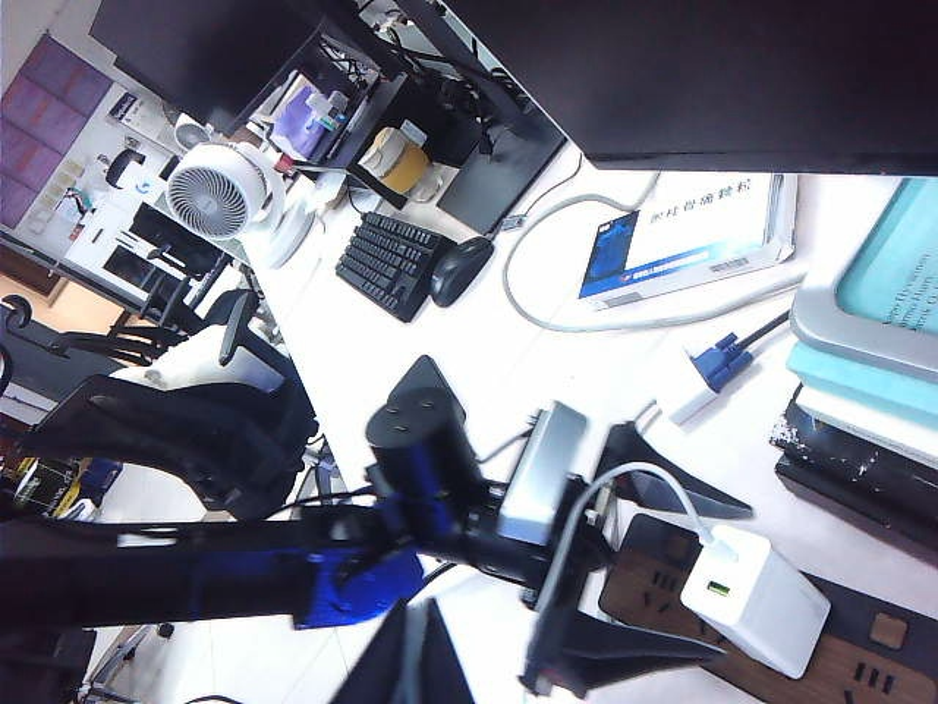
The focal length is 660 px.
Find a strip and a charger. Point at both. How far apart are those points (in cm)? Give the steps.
Strip: at (850, 654), depth ≈ 32.5 cm
Charger: at (754, 597), depth ≈ 30.6 cm
Gap across the image ≈ 6.5 cm
Depth gap = 32.5 − 30.6 = 1.9 cm
Total distance = √(gap across the image² + depth gap²) = √(6.5² + 1.9²) = 6.8 cm
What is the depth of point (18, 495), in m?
4.462
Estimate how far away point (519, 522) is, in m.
0.325
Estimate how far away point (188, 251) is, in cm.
393.9
